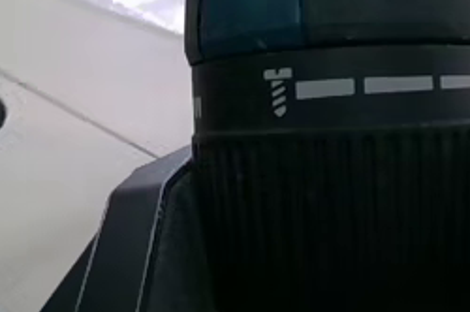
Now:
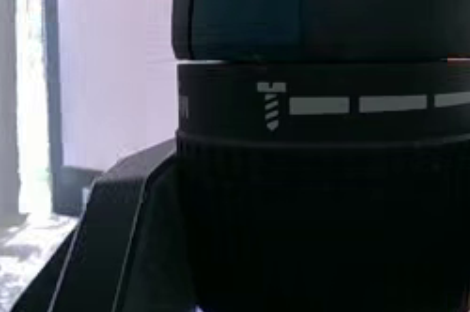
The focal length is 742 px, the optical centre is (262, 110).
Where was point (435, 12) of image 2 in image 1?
on the gripper
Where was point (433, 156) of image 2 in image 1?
on the gripper
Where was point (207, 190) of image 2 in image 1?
on the gripper
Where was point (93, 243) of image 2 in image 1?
on the gripper
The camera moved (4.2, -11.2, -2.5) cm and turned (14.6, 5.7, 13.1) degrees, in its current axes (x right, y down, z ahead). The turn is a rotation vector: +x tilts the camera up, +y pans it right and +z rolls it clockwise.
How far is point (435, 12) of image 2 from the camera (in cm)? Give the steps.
Same point in image 1: it moves with the camera, so can't triangulate
Estimated depth ≈ 7.8 cm
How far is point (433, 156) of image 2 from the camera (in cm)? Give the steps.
Same point in image 1: it moves with the camera, so can't triangulate
Estimated depth ≈ 8.0 cm
